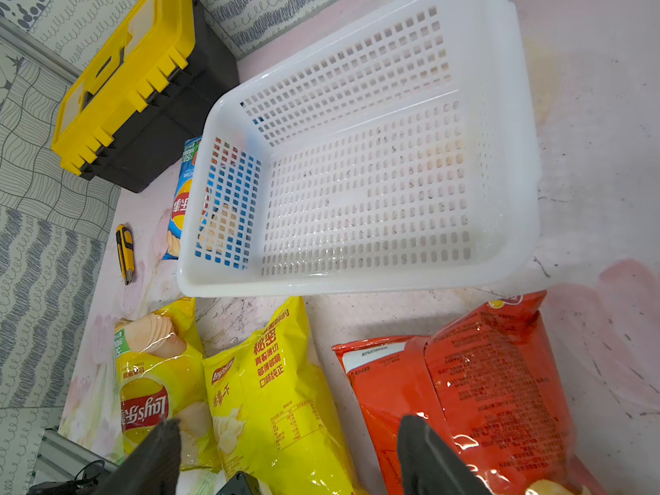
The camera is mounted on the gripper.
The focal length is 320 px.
Projected onto the approach axis, the distance from the fingertips to the red bag at 494,384 comes to 8.7 cm.
The left/right displacement of the red bag at 494,384 relative to the tool tip is 13.2 cm right.
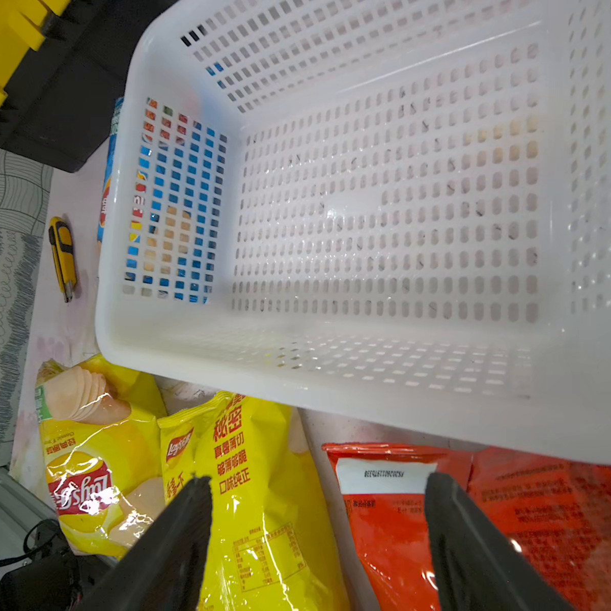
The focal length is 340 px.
Projected onto the approach axis, the distance from the fingertips to the red bag at 518,528 comes to 2.3 cm.
The left/right displacement of the red bag at 518,528 relative to the tool tip is 8.2 cm right.
